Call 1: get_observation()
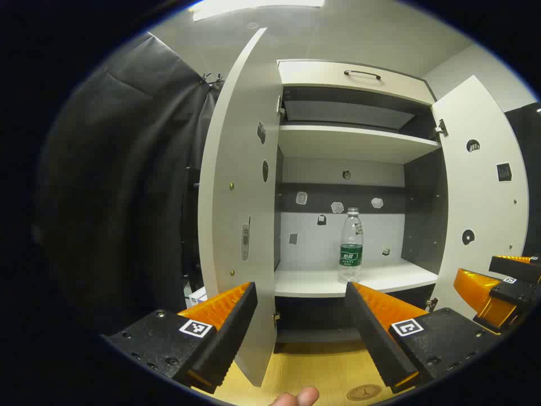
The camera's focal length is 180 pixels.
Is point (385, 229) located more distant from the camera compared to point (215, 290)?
yes
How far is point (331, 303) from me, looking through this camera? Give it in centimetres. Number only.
54.9
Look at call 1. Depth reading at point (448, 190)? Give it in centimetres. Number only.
29.6
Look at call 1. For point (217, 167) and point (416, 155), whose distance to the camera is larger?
point (416, 155)
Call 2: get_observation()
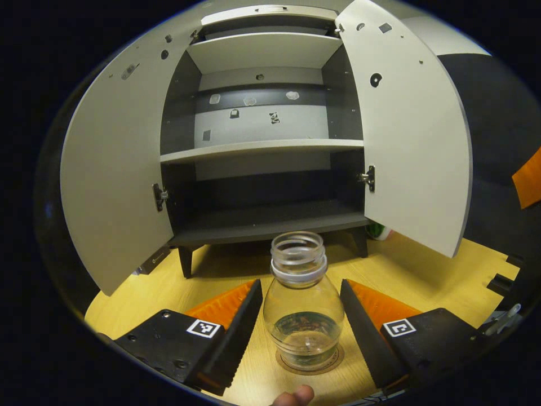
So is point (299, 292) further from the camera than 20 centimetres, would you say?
no
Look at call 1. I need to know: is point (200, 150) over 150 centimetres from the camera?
no
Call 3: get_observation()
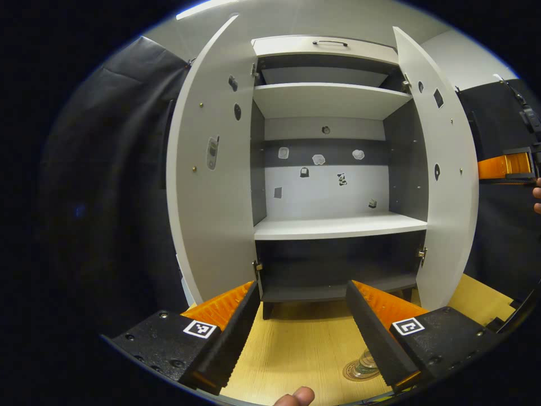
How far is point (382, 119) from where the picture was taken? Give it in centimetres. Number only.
56.0
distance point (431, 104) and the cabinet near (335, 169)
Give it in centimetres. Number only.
43.9
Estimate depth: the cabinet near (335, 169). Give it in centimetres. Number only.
62.8
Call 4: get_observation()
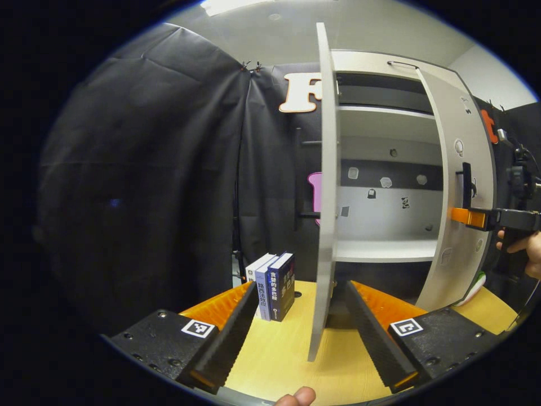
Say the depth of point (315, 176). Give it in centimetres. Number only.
71.3
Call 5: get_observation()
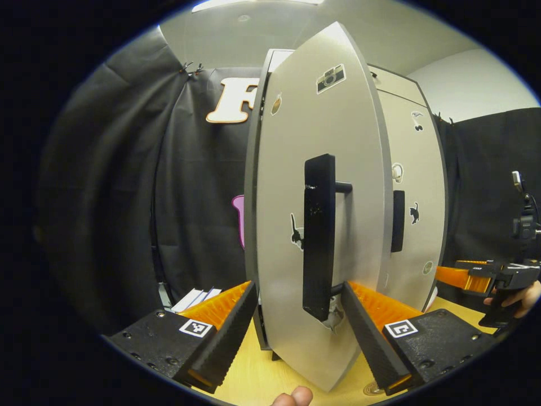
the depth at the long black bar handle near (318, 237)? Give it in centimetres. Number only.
13.0
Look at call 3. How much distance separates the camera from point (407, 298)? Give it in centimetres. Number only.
36.1
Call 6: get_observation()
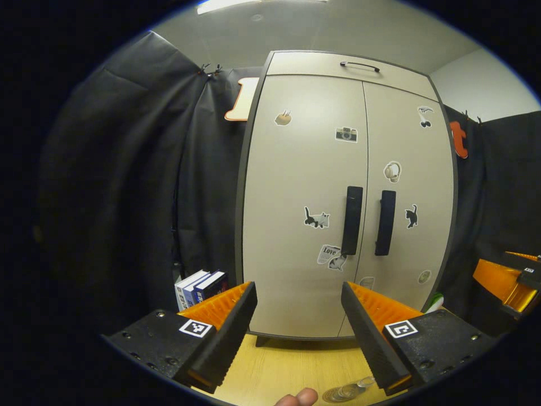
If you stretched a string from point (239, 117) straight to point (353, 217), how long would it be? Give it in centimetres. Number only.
68.2
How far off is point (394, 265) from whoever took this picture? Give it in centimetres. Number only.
29.5
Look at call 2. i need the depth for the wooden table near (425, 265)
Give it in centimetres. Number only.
29.3
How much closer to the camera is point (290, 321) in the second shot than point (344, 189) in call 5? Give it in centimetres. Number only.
3.4
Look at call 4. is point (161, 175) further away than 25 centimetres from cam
yes
